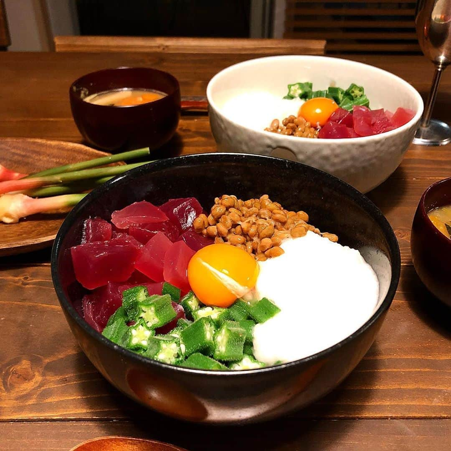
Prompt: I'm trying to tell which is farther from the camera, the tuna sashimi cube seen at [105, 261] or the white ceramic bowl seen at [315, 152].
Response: The white ceramic bowl

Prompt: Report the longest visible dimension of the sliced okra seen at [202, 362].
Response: Roughly 2.4 centimetres

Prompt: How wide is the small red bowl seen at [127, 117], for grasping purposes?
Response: Roughly 9.2 centimetres

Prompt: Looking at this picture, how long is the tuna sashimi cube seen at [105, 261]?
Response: Roughly 4.2 centimetres

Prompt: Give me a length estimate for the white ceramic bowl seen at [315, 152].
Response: Roughly 16.3 centimetres

